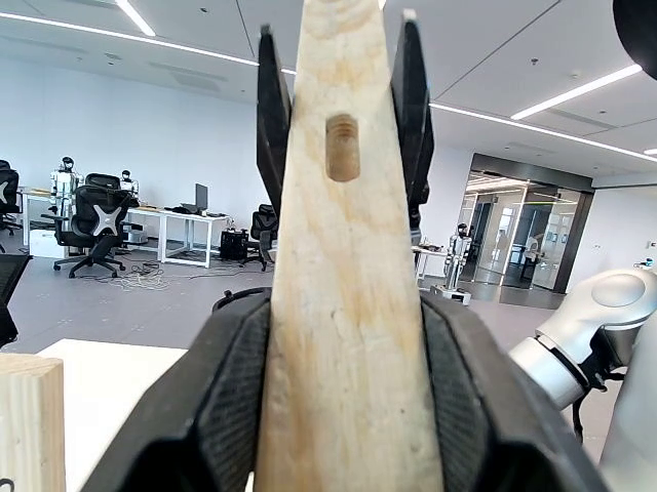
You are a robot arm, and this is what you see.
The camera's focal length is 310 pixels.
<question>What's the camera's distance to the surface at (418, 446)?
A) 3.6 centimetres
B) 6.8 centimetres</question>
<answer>B) 6.8 centimetres</answer>
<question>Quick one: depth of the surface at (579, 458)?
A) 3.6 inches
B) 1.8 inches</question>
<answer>B) 1.8 inches</answer>
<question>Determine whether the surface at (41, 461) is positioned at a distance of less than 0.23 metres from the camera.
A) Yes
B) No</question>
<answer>A) Yes</answer>
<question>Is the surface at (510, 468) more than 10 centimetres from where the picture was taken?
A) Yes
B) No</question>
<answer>B) No</answer>
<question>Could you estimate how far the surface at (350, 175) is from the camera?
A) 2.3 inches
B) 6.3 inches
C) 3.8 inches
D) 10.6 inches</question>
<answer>C) 3.8 inches</answer>
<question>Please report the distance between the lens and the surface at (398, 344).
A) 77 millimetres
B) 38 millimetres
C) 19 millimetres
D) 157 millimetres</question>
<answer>A) 77 millimetres</answer>
